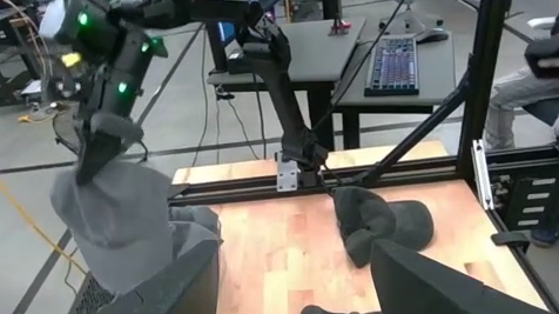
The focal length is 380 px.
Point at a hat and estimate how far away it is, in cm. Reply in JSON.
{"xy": [374, 218], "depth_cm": 78.4}
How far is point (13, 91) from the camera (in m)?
4.447
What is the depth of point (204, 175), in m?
1.096
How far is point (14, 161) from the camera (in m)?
3.330
